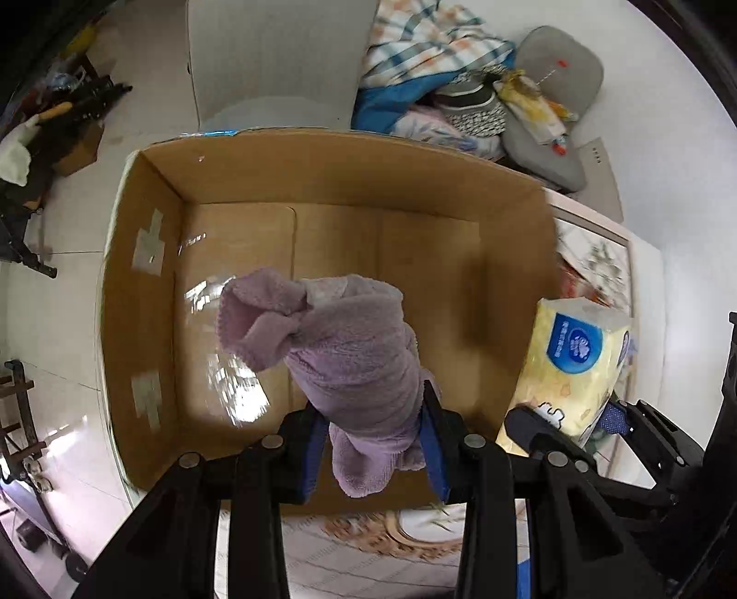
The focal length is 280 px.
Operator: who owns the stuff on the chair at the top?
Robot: can't tell from the photo
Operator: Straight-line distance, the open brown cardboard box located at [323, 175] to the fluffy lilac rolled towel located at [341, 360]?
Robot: 17.4 centimetres or so.
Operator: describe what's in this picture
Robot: A black gripper holds a rolled lilac towel over an open cardboard box, with a yellow packet held by another gripper at the right and a cluttered chair behind.
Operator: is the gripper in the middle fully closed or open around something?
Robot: partly open, gripping something
